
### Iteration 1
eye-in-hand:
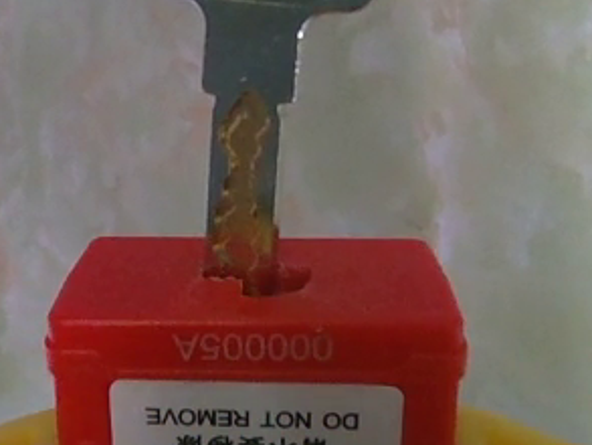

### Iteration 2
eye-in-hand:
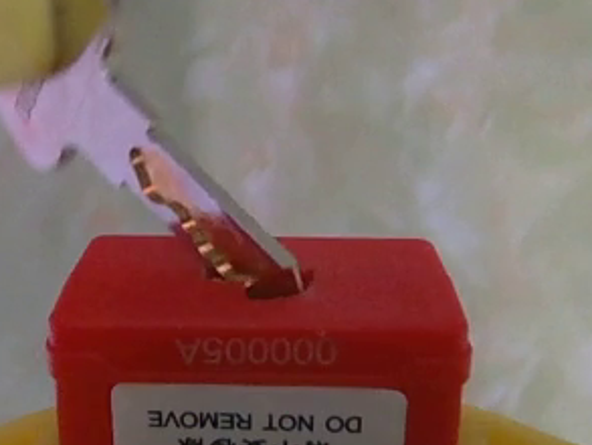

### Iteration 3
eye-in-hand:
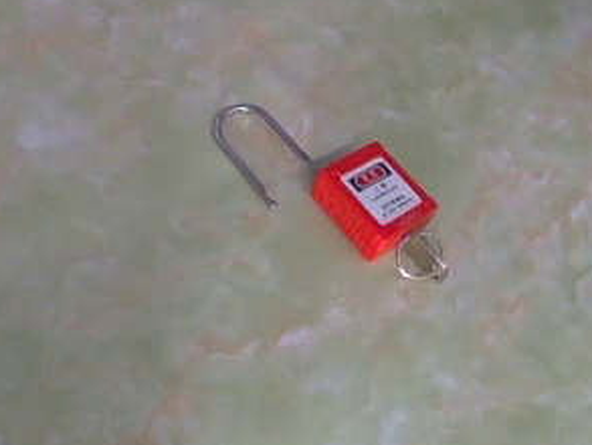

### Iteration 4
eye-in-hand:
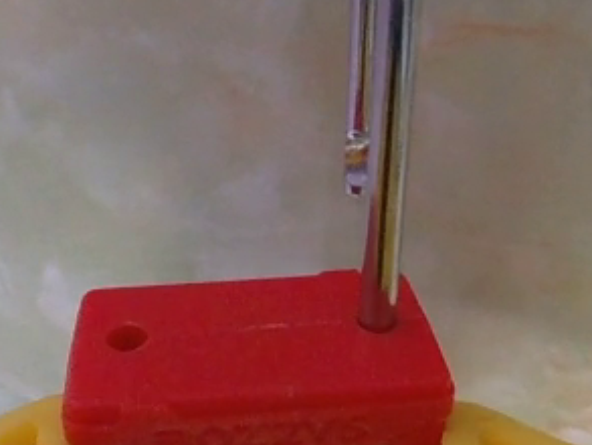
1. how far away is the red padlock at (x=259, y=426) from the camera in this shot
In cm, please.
About 7.7 cm
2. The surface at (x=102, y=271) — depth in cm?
About 14.4 cm
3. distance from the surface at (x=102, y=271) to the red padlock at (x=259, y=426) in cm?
About 7.5 cm
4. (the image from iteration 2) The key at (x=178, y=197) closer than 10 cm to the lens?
Yep
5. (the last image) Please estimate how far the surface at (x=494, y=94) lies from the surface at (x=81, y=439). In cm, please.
About 6.1 cm
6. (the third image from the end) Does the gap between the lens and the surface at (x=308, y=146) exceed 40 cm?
Nope
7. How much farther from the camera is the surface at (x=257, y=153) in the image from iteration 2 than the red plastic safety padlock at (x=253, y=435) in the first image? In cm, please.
14.7 cm
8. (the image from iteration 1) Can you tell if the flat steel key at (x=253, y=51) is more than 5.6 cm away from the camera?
Yep
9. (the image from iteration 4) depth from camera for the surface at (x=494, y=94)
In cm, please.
About 9.7 cm
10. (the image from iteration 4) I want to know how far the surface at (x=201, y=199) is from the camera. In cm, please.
About 12.6 cm
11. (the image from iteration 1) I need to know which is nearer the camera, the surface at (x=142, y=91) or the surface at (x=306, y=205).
The surface at (x=306, y=205)
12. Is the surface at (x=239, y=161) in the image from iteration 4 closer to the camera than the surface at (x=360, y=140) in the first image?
Yep
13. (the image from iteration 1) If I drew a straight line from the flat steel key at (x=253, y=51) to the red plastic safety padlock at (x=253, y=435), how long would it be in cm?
About 3.5 cm
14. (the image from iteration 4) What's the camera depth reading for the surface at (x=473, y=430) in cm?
About 8.3 cm
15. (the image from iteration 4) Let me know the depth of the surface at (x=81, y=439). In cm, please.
About 7.5 cm
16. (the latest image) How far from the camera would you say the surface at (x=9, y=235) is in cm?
About 15.1 cm
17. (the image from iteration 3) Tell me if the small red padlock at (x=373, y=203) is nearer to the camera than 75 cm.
Yep
